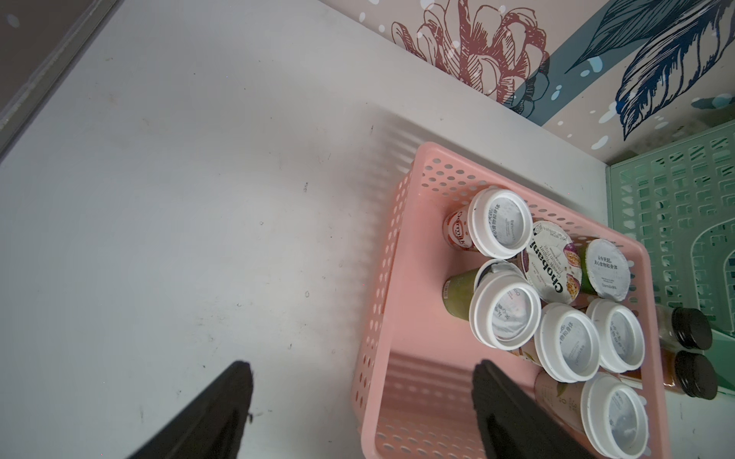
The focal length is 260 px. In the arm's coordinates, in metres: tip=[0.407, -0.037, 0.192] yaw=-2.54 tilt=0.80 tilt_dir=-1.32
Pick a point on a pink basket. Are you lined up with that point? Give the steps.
Pink basket: pixel (417, 318)
Going straight down, the gripper lands at: (304, 326)
Error right in the picture ~ 0.126 m
Error up in the picture ~ 0.003 m
Picture right, in the arm's axes = (cos(yaw), sin(yaw)) = (cos(-2.54), sin(-2.54)) = (-0.824, -0.566)
Picture up, in the arm's axes = (-sin(yaw), cos(yaw)) = (0.566, -0.824)
Move = error right * picture right + error up * picture up = 0.126 * (-0.824, -0.566) + 0.003 * (0.566, -0.824) = (-0.102, -0.074) m
Target = tip + move = (0.407, -0.037) + (-0.102, -0.074) = (0.305, -0.111) m
Length of the move = sqrt((-0.102)**2 + (-0.074)**2) = 0.126 m
Lined up (within 0.02 m)? 0.126 >= 0.02, so no
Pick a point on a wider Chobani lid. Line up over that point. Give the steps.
Wider Chobani lid: pixel (551, 262)
Going straight down, the gripper lands at: (304, 326)
Error right in the picture ~ 0.279 m
Error up in the picture ~ 0.062 m
Picture right, in the arm's axes = (cos(yaw), sin(yaw)) = (cos(-2.54), sin(-2.54)) = (-0.824, -0.566)
Picture up, in the arm's axes = (-sin(yaw), cos(yaw)) = (0.566, -0.824)
Move = error right * picture right + error up * picture up = 0.279 * (-0.824, -0.566) + 0.062 * (0.566, -0.824) = (-0.195, -0.209) m
Target = tip + move = (0.407, -0.037) + (-0.195, -0.209) = (0.212, -0.246) m
Length of the move = sqrt((-0.195)**2 + (-0.209)**2) = 0.286 m
Lined up before moving (within 0.02 m)? 0.286 >= 0.02, so no
